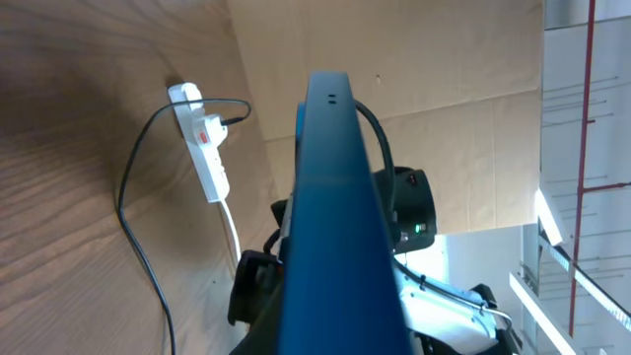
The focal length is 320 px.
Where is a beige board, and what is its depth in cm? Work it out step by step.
Location: (432, 54)
Endpoints: (245, 70), (539, 70)
Size in the image = 539 - 245 = 294 px
Physical size ≈ 78.7 cm
Distance = focal length * physical size / size in the image = 320 * 78.7 / 294 = 85.7 cm
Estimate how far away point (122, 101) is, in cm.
40.2
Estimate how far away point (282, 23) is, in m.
0.860
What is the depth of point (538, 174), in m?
0.923
